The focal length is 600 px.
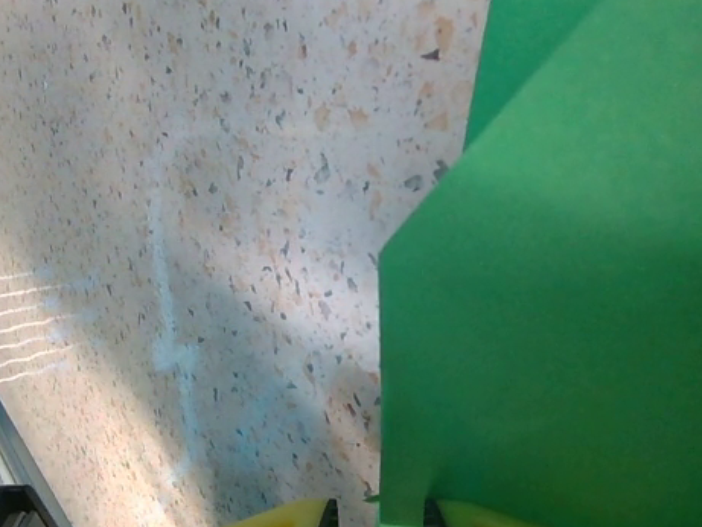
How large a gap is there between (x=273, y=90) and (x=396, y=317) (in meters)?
0.049

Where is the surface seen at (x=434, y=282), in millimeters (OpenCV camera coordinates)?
(11, 3, 78)

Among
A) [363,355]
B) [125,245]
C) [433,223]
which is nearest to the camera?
[433,223]

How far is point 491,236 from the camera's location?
70 millimetres

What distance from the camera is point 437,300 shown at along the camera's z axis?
7.8 cm

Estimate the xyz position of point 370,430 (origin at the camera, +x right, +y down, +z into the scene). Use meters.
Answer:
(0.004, 0.030, 0.104)

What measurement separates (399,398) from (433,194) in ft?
0.101

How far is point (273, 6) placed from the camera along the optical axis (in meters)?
0.105

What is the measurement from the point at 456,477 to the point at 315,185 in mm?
53

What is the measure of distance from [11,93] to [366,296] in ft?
0.729

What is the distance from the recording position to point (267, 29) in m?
0.107

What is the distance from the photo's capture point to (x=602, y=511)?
0.065 meters

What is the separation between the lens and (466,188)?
72 millimetres

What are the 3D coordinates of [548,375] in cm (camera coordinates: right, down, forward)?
(2.3, 1.3, 6.7)

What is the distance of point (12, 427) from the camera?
468mm

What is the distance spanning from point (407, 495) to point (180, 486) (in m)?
0.121

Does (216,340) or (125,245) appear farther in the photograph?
(125,245)

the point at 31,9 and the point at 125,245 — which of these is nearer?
the point at 125,245

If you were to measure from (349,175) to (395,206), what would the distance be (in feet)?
0.037

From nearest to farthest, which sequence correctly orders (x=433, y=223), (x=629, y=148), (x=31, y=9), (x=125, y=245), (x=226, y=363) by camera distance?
(x=629, y=148) → (x=433, y=223) → (x=226, y=363) → (x=125, y=245) → (x=31, y=9)

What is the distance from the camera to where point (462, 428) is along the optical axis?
0.259 ft

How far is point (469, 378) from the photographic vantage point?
3.00 inches

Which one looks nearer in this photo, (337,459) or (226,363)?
(337,459)
